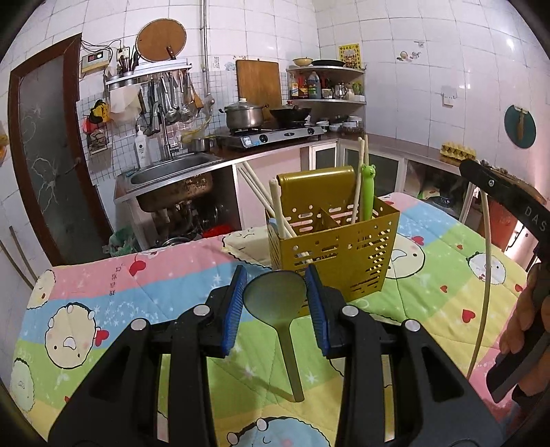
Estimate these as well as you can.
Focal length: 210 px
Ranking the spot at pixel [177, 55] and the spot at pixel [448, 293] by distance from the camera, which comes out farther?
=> The spot at pixel [177, 55].
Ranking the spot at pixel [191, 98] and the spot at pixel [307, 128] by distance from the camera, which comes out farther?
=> The spot at pixel [307, 128].
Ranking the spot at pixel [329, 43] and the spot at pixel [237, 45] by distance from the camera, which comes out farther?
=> The spot at pixel [329, 43].
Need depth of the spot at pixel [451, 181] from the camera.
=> Roughly 114.6 centimetres.
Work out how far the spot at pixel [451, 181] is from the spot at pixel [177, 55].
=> Roughly 215.9 centimetres.
